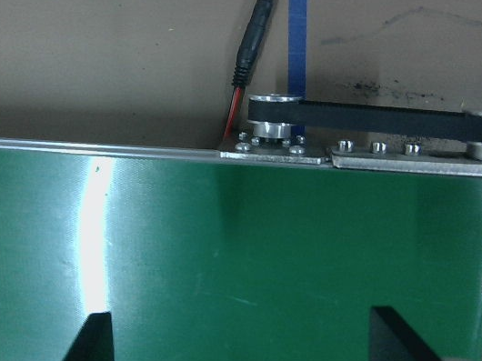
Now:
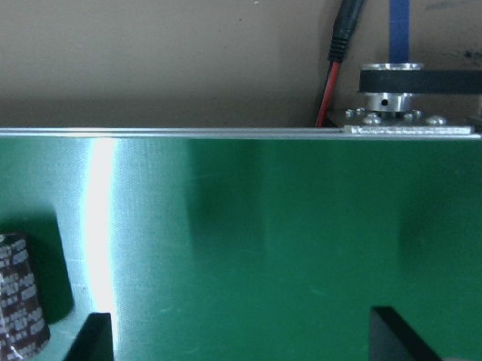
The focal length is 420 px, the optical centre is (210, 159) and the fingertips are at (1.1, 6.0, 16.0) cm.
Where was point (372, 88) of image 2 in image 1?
[256, 117]
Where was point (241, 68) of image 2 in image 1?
[157, 88]
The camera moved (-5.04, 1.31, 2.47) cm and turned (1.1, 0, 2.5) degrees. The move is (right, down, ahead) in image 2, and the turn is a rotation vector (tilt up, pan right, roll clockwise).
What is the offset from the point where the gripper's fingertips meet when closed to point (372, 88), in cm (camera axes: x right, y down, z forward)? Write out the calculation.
In image 1: (256, 117)
Lens distortion: small
With the camera's turn undone = (256, 117) rotated by (-1.1, 0, -2.5) degrees = (254, 123)
Shift in x = 254 - 372 = -118 px
Pixels from centre = 254 - 210 = 44 px
Depth = (focal length * move right - pixels from centre * move ahead) / shift = (420 * (-5.04) - 44 * 2.47) / (-118) = (-2116.8 - 108.68) / (-118) = -2225.48 / (-118) = 18.9 cm
Right of the camera = (x - centre x) * depth / focal length = (372 - 210) * 18.9 / 420 = 7.3 cm
Down from the camera = (y - centre y) * depth / focal length = (88 - 159) * 18.9 / 420 = -3.2 cm
From the fingertips = (right, down, depth) - fingertips = (7.3, -3.2, 18.9) - (1.1, 6.0, 16.0) = (6.2, -9.2, 2.9) cm
Would closing now pinch that exact spot? no
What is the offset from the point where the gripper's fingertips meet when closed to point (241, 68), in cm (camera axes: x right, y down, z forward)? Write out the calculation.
In image 1: (157, 88)
Lens distortion: small
With the camera's turn undone = (157, 88) rotated by (-1.1, 0, -2.5) degrees = (154, 99)
Shift in x = 154 - 241 = -87 px
Pixels from centre = 154 - 210 = -56 px
Depth = (focal length * move right - pixels from centre * move ahead) / shift = (420 * (-5.04) - (-56) * 2.47) / (-87) = (-2116.8 - (-138.32)) / (-87) = -1978.48 / (-87) = 22.7 cm
Right of the camera = (x - centre x) * depth / focal length = (241 - 210) * 22.7 / 420 = 1.7 cm
Down from the camera = (y - centre y) * depth / focal length = (68 - 159) * 22.7 / 420 = -4.9 cm
From the fingertips = (right, down, depth) - fingertips = (1.7, -4.9, 22.7) - (1.1, 6.0, 16.0) = (0.6, -10.9, 6.7) cm
Would closing now pinch that exact spot? no
